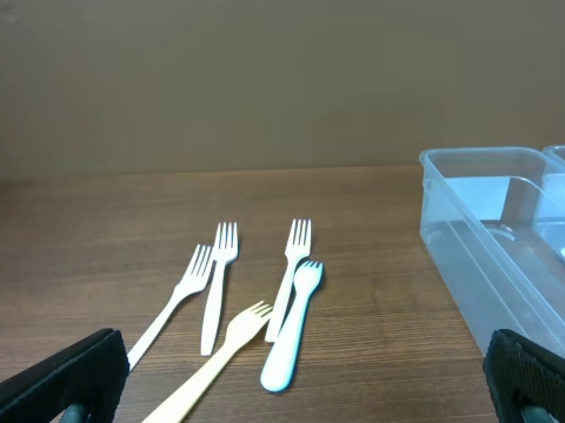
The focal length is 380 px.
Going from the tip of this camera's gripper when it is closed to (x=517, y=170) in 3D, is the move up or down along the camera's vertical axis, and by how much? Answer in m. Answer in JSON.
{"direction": "up", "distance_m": 0.078}

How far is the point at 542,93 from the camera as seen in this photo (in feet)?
1.809

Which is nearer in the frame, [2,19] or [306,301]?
[306,301]

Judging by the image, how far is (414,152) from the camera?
60.6cm

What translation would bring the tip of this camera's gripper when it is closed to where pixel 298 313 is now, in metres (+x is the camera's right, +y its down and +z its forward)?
(0.009, 0.056, 0.243)

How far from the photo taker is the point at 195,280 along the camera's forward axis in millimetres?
390

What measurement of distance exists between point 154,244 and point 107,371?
1.245 feet

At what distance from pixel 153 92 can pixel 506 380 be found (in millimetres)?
581

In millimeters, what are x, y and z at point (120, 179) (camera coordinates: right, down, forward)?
(-254, -51, 620)

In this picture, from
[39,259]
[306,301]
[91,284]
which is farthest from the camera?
[39,259]

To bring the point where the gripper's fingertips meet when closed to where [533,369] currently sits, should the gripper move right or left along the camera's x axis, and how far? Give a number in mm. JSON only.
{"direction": "right", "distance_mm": 44}

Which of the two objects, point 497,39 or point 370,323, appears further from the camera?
point 497,39

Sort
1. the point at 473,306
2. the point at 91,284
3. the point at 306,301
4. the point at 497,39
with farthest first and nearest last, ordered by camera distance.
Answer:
the point at 497,39 > the point at 91,284 > the point at 306,301 > the point at 473,306

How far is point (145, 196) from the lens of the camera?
1.844 feet

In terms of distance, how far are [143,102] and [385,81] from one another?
0.358m

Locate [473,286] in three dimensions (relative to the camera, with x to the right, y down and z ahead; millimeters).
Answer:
(156, 61, 299)

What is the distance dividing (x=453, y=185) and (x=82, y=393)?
40.5 cm

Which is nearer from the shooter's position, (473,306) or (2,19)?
(473,306)

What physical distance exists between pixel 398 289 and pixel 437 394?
0.365 ft

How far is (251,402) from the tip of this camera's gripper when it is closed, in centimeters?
20.5

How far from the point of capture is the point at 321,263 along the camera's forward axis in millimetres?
393

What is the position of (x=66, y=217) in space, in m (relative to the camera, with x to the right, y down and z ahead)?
(-0.285, 0.008, 0.524)

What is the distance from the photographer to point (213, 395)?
0.278 metres

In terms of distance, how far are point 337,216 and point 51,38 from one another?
45.5 centimetres

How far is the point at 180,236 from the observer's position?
0.466 m

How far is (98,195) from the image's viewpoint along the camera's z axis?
1.885ft

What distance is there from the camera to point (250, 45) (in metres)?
0.532
